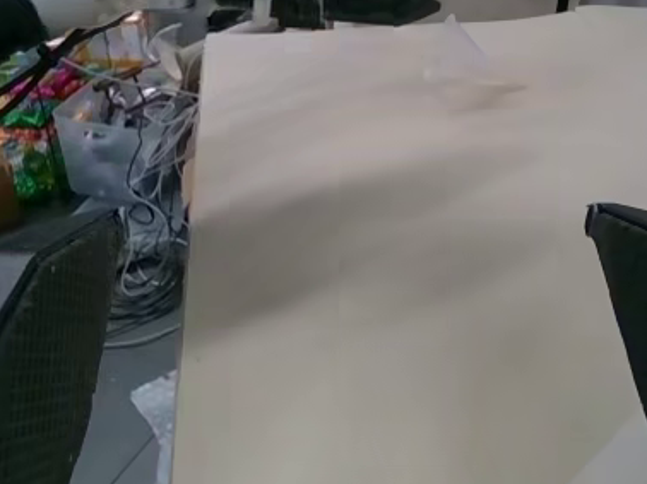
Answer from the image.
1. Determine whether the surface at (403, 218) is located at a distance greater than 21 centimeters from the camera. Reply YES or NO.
YES
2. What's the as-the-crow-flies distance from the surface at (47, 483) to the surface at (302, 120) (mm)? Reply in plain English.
From the surface at (47, 483) to the surface at (302, 120) it is 450 millimeters.
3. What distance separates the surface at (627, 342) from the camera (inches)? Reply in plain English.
In camera coordinates, the surface at (627, 342) has a depth of 3.8 inches.
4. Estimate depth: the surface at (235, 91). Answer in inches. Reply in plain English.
In camera coordinates, the surface at (235, 91) has a depth of 22.1 inches.
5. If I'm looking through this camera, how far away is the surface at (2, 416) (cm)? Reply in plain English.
The camera is separated from the surface at (2, 416) by 6.5 centimeters.
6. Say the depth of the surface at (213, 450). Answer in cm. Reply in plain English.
Looking through the camera, the surface at (213, 450) is about 27.7 centimeters away.
